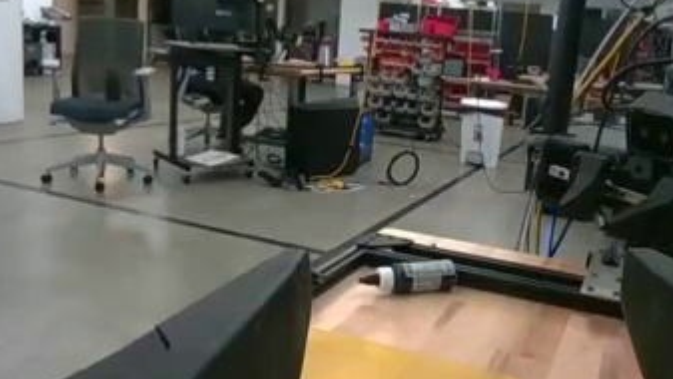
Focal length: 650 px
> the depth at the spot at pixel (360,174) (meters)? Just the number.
5.205
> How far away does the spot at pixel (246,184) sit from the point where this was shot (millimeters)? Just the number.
4786
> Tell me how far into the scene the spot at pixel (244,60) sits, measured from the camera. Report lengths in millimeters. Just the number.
5020
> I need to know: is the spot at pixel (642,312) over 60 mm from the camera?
yes
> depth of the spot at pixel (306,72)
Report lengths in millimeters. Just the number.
5121
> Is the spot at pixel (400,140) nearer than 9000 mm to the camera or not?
yes
